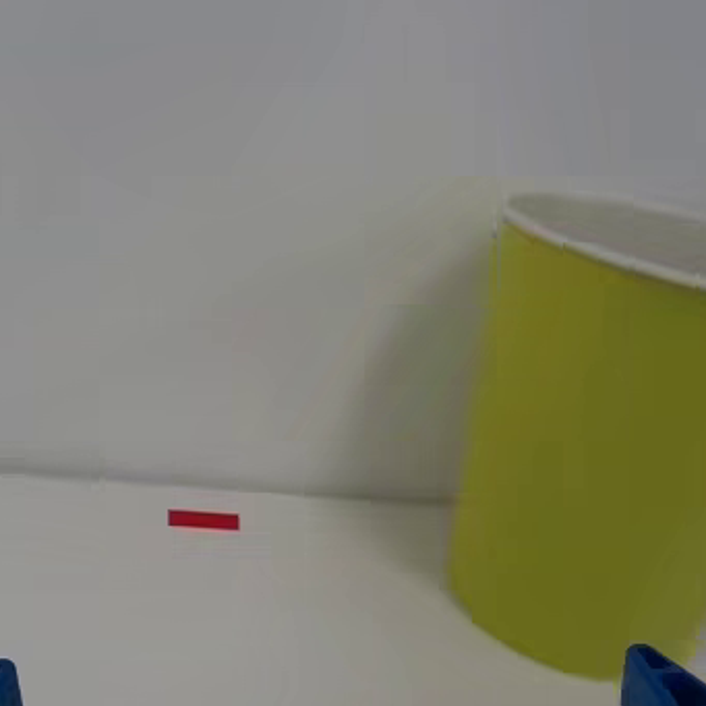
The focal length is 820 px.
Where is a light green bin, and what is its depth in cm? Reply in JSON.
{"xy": [632, 462], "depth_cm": 38.7}
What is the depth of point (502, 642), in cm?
46.9
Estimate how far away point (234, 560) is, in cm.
49.9
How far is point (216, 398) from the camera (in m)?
0.54
